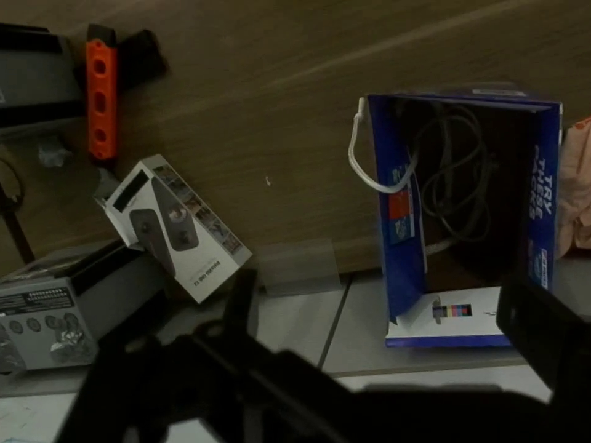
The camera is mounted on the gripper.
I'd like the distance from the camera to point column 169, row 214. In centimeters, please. 70.5 centimeters.
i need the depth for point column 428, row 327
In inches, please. 20.7 inches.
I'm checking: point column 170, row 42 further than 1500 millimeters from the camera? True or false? False.
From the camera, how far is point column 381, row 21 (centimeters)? 59.8 centimeters.
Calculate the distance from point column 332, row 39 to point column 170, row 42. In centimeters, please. 24.8 centimeters.
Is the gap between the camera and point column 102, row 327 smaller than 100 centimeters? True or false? True.
